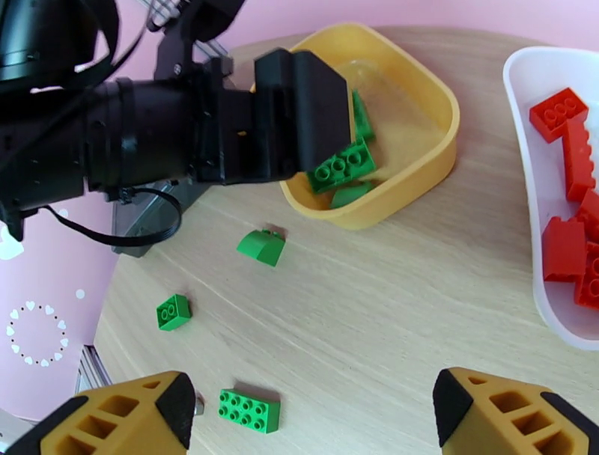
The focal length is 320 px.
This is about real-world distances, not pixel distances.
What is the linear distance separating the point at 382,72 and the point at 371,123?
0.078 m

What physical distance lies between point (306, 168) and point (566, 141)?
0.778ft

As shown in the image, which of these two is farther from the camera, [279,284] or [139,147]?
[279,284]

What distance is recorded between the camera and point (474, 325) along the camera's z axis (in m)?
0.211

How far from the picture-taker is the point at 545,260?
175mm

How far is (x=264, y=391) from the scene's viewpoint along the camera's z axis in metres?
0.283

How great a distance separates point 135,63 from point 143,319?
48.5 cm

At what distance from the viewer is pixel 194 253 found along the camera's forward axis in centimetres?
40.1

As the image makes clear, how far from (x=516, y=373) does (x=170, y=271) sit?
1.416ft

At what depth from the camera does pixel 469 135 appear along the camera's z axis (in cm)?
25.9

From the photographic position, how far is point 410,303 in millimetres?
244

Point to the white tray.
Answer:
(524, 134)

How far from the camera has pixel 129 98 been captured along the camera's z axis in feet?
0.369

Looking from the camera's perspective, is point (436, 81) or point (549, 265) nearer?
point (549, 265)

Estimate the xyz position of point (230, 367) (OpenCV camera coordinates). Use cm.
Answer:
(-8.6, 14.2, 31.4)

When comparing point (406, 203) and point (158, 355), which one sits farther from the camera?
point (158, 355)

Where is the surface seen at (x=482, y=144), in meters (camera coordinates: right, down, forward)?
(0.160, -0.084, 0.249)

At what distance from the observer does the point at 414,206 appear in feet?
0.882
